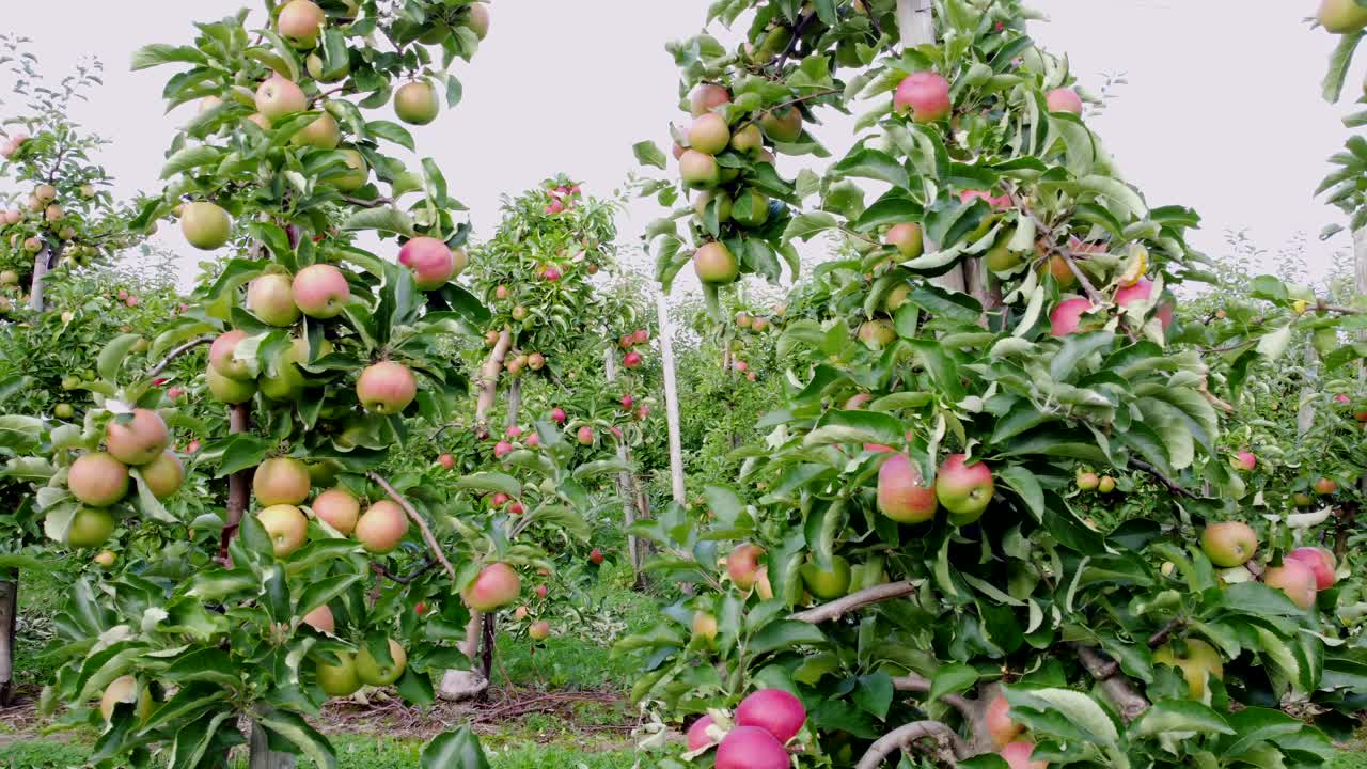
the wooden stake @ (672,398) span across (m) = 0.05
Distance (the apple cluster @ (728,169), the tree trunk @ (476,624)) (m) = 2.41
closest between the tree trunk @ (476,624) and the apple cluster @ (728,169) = apple cluster
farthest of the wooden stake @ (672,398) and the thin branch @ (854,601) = wooden stake
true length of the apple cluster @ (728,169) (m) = 0.25
